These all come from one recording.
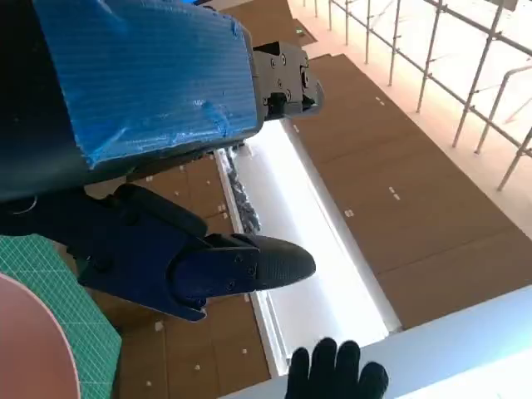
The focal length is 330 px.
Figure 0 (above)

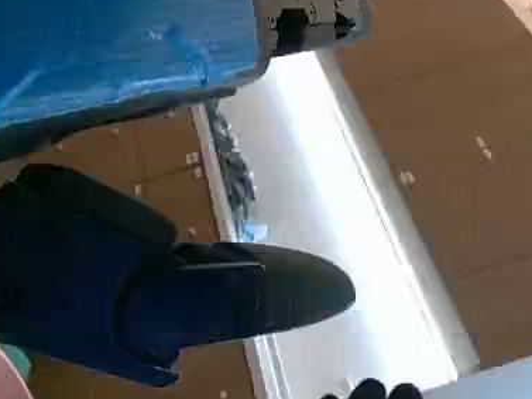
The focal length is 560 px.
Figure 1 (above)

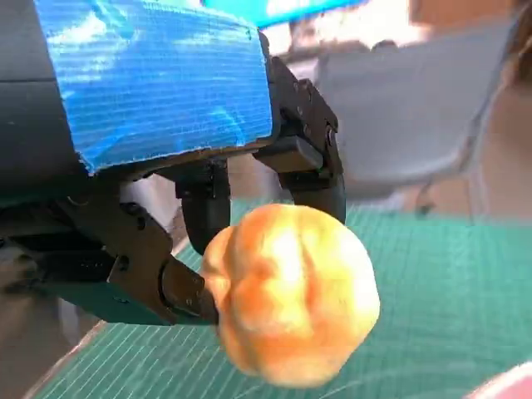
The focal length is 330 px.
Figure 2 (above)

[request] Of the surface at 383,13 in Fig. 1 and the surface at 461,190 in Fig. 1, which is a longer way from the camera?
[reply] The surface at 383,13 in Fig. 1 sits farther back.
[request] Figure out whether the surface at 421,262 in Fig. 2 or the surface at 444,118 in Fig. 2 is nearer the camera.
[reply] It's the surface at 421,262 in Fig. 2.
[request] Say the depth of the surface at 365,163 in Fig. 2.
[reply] That's 0.91m.
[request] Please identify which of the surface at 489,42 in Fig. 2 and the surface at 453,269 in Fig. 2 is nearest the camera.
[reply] Going with the surface at 453,269 in Fig. 2.
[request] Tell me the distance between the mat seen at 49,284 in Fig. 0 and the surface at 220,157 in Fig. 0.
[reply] Around 2.55m.
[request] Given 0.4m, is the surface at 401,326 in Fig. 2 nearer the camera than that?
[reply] yes
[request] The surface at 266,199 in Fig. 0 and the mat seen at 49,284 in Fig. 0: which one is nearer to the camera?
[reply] Looks like the mat seen at 49,284 in Fig. 0.
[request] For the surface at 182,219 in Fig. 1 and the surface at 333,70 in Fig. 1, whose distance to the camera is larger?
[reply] The surface at 333,70 in Fig. 1, I'd say.
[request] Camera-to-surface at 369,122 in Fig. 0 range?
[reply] Approximately 2.75m.
